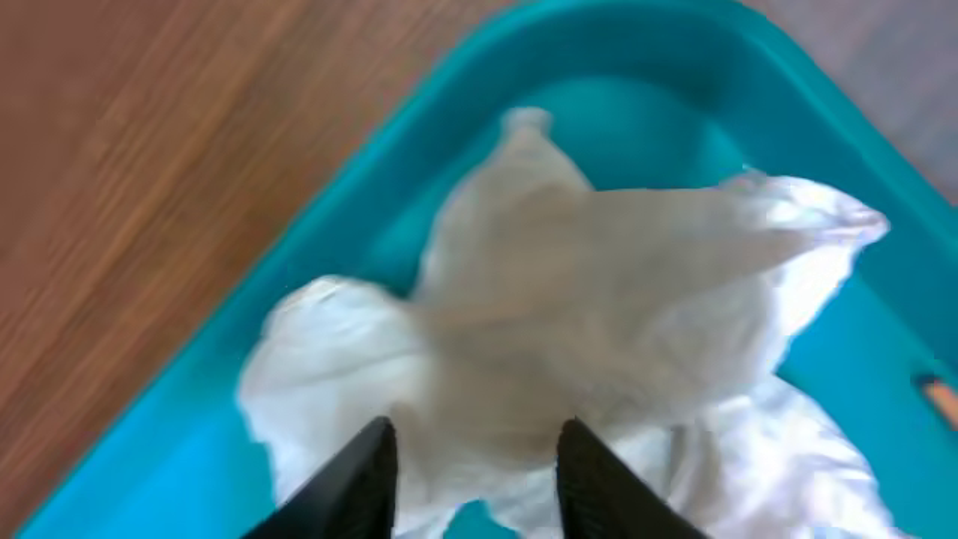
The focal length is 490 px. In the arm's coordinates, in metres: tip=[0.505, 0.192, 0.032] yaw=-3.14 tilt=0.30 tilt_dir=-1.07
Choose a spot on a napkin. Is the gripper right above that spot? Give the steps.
Napkin: pixel (600, 300)
Where the gripper would land: (480, 422)
Error right in the picture ≈ 0.025 m
Error up in the picture ≈ 0.027 m
Picture right, in the arm's axes = (cos(yaw), sin(yaw)) = (cos(-3.14), sin(-3.14)) = (-1.000, -0.002)
Picture up, in the arm's axes = (-sin(yaw), cos(yaw)) = (0.002, -1.000)
Move = error right · picture right + error up · picture up = 0.025 · (-1.000, -0.002) + 0.027 · (0.002, -1.000) = (-0.025, -0.027) m
Target = tip + move = (0.505, 0.192) + (-0.025, -0.027) = (0.480, 0.165) m
Distance to move = √((-0.025)² + (-0.027)²) = 0.037 m
Lined up (within 0.02 m)? 0.037 ≥ 0.02, so no
